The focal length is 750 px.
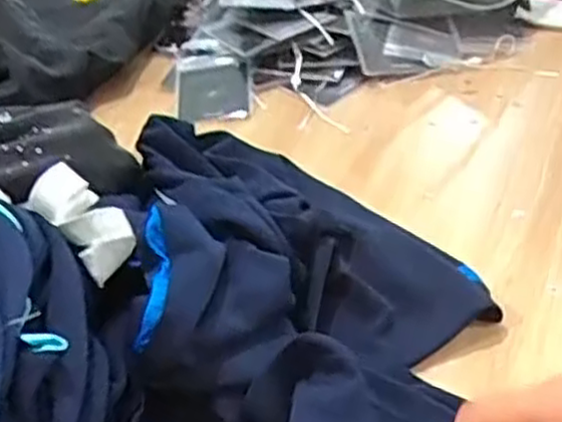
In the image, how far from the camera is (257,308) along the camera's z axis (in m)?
0.495

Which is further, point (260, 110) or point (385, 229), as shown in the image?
point (260, 110)

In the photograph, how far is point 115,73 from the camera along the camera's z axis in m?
0.865

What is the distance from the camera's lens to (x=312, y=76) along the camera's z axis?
0.856 m

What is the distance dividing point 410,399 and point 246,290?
129 millimetres

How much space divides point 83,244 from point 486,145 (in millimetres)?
415

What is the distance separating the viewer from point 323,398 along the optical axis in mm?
437

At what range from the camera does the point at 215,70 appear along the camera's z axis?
2.868 feet

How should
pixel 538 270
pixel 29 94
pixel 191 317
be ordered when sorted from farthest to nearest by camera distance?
pixel 29 94
pixel 538 270
pixel 191 317

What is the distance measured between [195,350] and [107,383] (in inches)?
2.13

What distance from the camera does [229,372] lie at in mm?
465

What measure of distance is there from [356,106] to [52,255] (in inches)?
15.98

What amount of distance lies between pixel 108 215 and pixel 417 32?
1.665 ft

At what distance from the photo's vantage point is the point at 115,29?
3.005 ft

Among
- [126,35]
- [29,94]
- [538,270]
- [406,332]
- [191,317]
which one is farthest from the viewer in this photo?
[126,35]

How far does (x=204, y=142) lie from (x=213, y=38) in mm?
273

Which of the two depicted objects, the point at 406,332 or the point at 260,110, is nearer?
the point at 406,332

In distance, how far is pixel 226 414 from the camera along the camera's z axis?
17.72 inches

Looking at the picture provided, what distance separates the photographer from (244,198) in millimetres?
584

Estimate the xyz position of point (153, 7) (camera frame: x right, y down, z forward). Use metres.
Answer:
(-0.161, -0.256, 0.944)

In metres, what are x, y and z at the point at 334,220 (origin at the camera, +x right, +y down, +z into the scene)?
(0.044, 0.008, 0.604)

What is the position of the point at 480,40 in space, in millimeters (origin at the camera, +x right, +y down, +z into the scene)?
(233, -199, 864)

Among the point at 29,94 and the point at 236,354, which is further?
the point at 29,94
